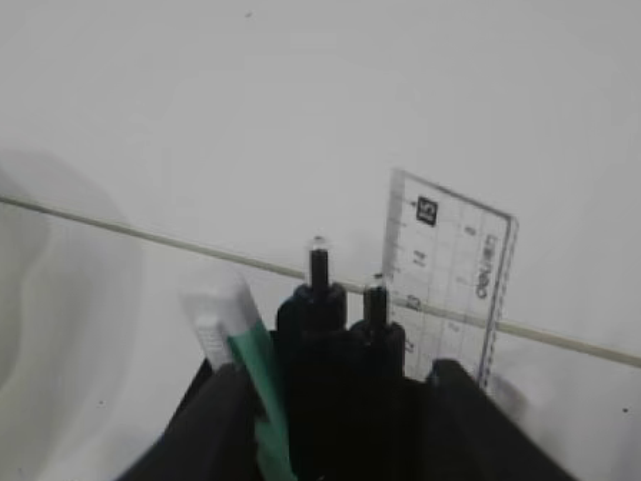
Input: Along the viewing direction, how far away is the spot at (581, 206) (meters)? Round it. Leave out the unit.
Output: 0.31
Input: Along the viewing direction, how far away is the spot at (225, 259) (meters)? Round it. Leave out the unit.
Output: 0.31
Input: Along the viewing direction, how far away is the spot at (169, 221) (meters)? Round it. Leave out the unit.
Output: 0.32
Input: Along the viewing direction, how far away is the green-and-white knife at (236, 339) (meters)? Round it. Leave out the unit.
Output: 0.15
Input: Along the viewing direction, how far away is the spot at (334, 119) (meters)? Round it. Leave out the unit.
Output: 0.36
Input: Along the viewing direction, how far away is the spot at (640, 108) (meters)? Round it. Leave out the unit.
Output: 0.34
